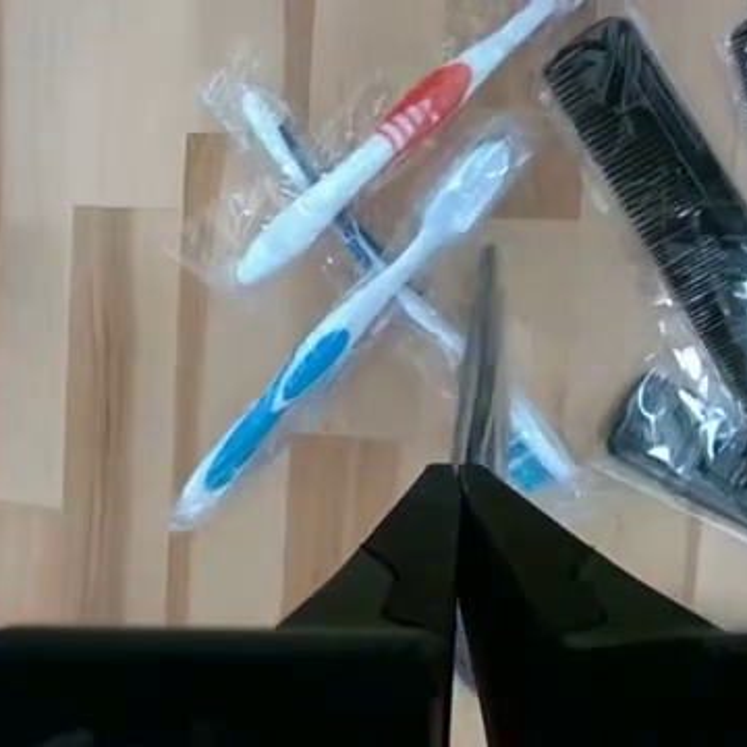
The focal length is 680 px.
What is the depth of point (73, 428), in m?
0.245
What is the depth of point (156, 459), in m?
0.239
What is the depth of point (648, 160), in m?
0.201
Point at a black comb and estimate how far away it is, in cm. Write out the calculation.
Location: (638, 133)
Opposite edges: (646, 243), (735, 190)
Apparent span = sqrt((735 - 646)**2 + (243 - 190)**2) = 104 px
Real span ~ 2.9 cm
Distance = focal length * real span / apparent span = 680 * 2.9 / 104 = 19.0 cm
